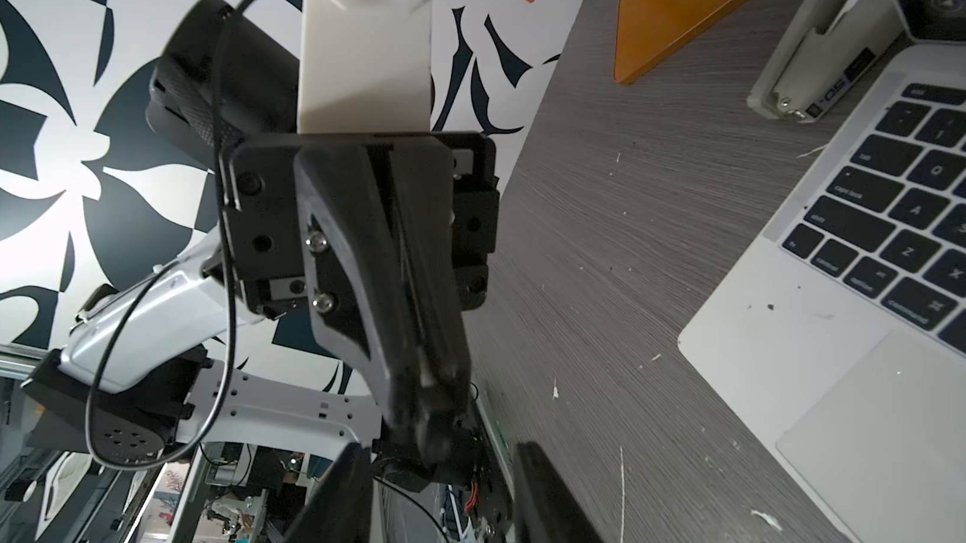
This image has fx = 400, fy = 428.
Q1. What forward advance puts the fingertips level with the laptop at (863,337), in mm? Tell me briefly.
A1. 102 mm more.

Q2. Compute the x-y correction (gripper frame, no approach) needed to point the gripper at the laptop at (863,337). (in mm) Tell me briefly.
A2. Go 216 mm right and 50 mm down.

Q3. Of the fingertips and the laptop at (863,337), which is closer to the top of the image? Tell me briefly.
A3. The laptop at (863,337) is nearer the top of the image than the fingertips.

